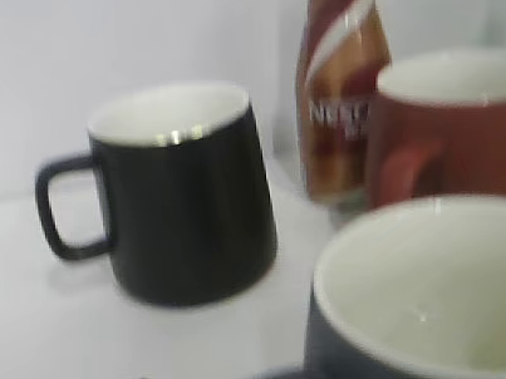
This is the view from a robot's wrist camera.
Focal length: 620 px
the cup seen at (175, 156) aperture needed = 11 cm
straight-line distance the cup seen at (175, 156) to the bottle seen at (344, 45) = 13 cm
